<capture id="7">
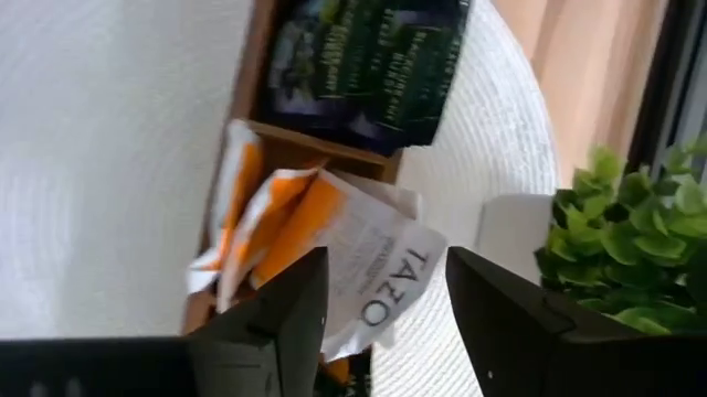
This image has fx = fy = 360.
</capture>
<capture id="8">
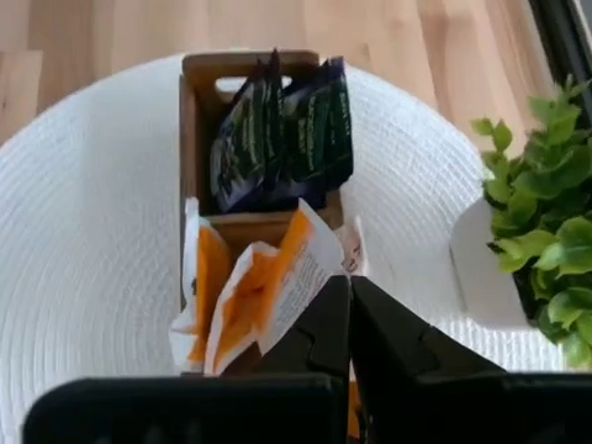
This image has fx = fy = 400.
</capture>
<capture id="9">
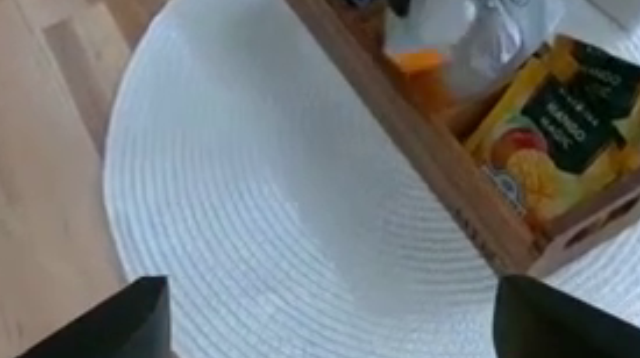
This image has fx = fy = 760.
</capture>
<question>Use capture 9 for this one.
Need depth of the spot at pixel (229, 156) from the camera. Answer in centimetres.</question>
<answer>42.5 cm</answer>
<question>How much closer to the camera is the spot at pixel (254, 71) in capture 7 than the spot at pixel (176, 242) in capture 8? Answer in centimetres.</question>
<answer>9.0 cm</answer>
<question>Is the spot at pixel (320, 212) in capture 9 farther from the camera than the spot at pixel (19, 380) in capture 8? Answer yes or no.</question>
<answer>yes</answer>
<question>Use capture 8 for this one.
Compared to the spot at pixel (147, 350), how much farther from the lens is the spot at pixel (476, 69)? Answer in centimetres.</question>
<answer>6.6 cm</answer>
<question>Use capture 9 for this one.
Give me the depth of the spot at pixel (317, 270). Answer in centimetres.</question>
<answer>39.0 cm</answer>
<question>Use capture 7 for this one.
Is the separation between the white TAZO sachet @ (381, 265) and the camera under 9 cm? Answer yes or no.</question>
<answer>no</answer>
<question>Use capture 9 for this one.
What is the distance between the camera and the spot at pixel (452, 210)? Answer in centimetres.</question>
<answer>39.3 cm</answer>
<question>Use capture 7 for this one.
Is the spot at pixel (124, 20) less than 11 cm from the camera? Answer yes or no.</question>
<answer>no</answer>
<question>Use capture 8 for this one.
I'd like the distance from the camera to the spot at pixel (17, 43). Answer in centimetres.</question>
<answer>27.8 cm</answer>
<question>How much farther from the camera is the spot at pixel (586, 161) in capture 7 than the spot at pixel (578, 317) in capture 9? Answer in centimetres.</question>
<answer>15.9 cm</answer>
